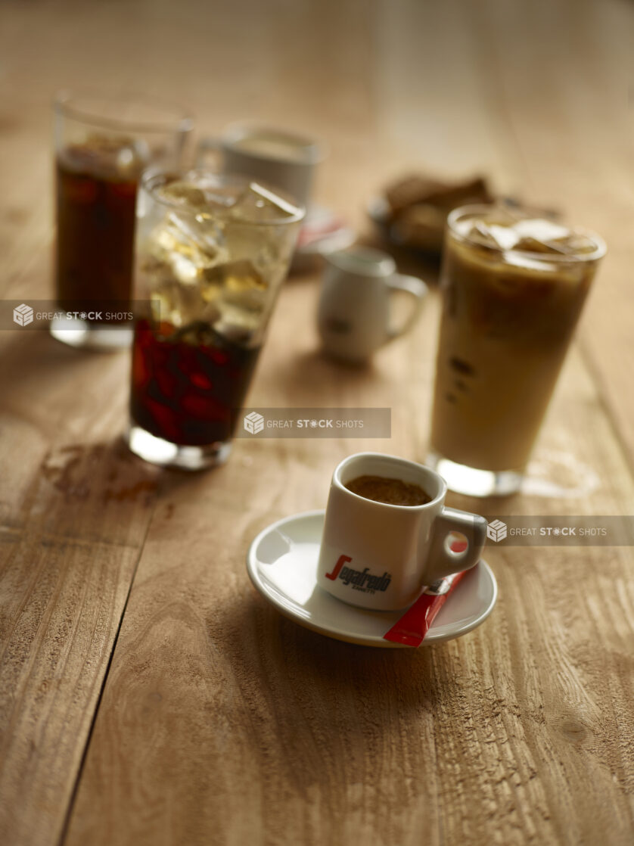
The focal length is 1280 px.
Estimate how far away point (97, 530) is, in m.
0.64
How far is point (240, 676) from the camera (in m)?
0.56
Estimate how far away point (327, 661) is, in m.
0.57
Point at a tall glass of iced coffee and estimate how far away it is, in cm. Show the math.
Position in the image: (504, 340)
Edges: (470, 492), (529, 216)
Span in the image = sqrt((529 - 470)^2 + (492 - 216)^2) = 282 px
Real span: about 15.5 cm
Distance from the camera = focal length * real span / span in the image = 1280 * 15.5 / 282 = 70.4 cm
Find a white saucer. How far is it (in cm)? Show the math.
Position in the image: (335, 617)
Edges: (247, 563), (482, 622)
Span in the image = sqrt((482 - 247)^2 + (622 - 563)^2) = 242 px
Real span: about 11.2 cm
Distance from the camera = focal length * real span / span in the image = 1280 * 11.2 / 242 = 59.2 cm
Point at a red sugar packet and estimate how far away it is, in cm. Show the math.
Position in the image: (423, 612)
Edges: (396, 642), (463, 570)
Span in the image = sqrt((463 - 396)^2 + (642 - 570)^2) = 98 px
Real span: about 4.5 cm
Distance from the camera = focal length * real span / span in the image = 1280 * 4.5 / 98 = 58.8 cm
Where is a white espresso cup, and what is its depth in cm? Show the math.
Position in the image: (391, 537)
Edges: (321, 552), (483, 517)
Span in the image = sqrt((483 - 321)^2 + (552 - 517)^2) = 166 px
Real span: about 7.6 cm
Distance from the camera = focal length * real span / span in the image = 1280 * 7.6 / 166 = 58.6 cm
